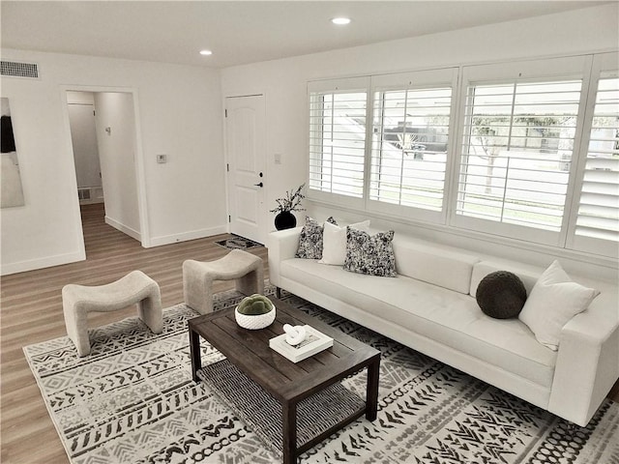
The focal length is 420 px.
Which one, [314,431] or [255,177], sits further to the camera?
[255,177]

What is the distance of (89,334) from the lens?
3408 millimetres

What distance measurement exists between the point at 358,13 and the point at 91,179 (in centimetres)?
762

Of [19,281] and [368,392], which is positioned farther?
[19,281]

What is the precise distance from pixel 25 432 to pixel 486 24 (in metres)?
4.07

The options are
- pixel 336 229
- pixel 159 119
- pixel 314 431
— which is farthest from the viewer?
pixel 159 119

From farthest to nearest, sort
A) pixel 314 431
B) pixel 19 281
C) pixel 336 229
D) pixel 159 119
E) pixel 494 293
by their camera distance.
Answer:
pixel 159 119, pixel 19 281, pixel 336 229, pixel 494 293, pixel 314 431

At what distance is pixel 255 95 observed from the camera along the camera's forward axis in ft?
17.9

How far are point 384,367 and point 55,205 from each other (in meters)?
4.29

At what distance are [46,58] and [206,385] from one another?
13.6 feet

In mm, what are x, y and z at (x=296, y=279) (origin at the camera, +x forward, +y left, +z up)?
(3807, 119, -436)

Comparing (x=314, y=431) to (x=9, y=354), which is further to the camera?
(x=9, y=354)

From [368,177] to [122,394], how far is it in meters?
2.88

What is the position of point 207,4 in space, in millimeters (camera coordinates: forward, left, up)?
(2695, 659, 1470)

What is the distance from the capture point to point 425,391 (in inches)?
108

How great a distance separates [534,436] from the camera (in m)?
2.35

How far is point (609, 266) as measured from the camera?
2822 mm

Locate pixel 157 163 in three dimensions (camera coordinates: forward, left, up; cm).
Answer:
(570, 208, 93)

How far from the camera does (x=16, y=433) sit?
2.33 metres

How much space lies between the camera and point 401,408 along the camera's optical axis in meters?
2.57

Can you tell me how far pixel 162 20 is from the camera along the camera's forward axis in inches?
123

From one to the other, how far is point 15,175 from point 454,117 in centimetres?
462

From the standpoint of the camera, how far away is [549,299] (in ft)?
8.16
